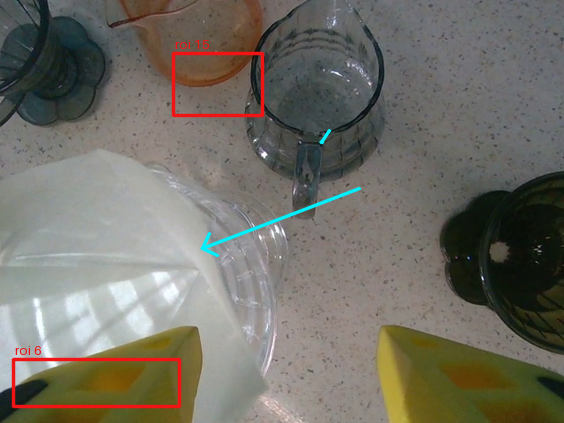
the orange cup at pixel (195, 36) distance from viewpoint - 30.1 cm
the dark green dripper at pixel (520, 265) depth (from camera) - 26.6 cm
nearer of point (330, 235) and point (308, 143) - point (308, 143)
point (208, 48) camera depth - 30.0 cm
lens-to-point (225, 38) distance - 29.9 cm
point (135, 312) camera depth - 29.5 cm
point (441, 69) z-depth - 28.6 cm
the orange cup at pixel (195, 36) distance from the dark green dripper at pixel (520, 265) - 33.0 cm
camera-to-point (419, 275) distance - 28.1 cm
